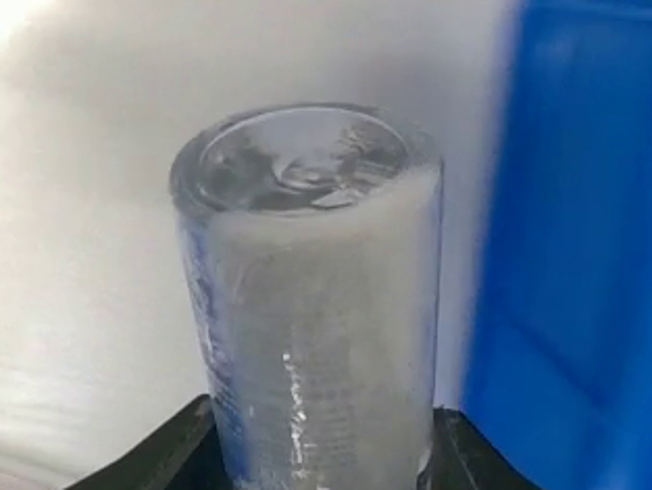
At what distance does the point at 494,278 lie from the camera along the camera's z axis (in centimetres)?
22.9

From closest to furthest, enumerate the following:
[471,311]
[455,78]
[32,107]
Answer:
1. [32,107]
2. [455,78]
3. [471,311]

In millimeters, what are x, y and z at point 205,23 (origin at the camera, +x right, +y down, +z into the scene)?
(-28, -51, 199)

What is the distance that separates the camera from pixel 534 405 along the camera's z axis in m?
0.203

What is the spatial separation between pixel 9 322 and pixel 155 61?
75 mm

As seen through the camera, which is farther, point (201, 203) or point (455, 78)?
point (455, 78)

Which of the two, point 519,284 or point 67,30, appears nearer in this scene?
point 67,30

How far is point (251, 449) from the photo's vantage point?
0.118 meters

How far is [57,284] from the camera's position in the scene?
0.210 m

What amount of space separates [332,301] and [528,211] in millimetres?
121

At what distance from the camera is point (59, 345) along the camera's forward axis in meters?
0.214

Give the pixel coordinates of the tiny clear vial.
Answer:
[311, 353]

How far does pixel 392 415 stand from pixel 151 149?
0.372 feet

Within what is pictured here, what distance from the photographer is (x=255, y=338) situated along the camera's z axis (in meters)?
0.105

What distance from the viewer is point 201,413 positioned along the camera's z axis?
0.438ft

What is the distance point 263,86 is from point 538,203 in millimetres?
74

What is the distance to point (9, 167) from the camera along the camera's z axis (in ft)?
0.651

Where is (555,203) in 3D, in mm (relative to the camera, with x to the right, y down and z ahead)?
(55, -10, 195)
